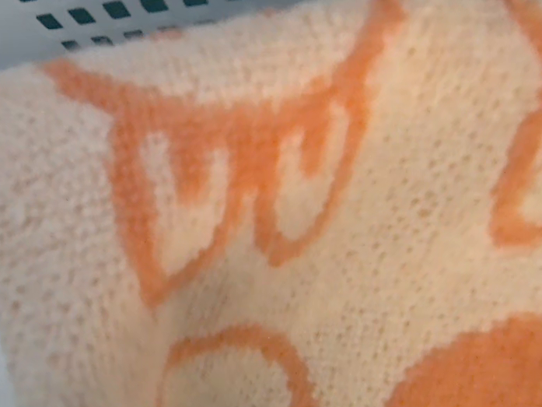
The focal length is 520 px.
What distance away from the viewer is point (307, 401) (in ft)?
0.34

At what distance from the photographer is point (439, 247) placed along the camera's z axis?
0.10m

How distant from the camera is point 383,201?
0.303 ft

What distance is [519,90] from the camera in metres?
0.09

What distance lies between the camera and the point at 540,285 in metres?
0.10

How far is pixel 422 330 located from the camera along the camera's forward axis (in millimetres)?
103

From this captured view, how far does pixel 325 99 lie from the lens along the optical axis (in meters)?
0.08

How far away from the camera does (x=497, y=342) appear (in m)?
0.10
